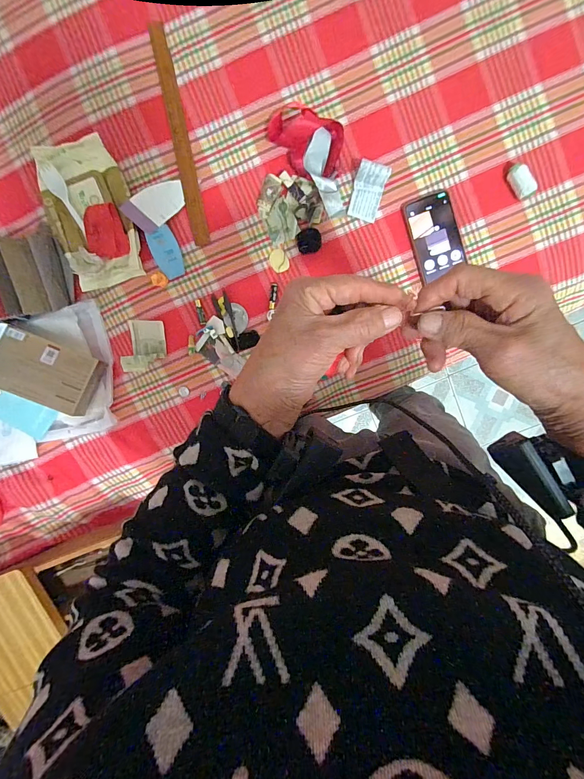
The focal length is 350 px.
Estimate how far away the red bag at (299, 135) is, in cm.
53.5
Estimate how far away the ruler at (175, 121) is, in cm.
55.9
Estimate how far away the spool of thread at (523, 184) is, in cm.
54.6
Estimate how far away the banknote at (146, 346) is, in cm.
58.3
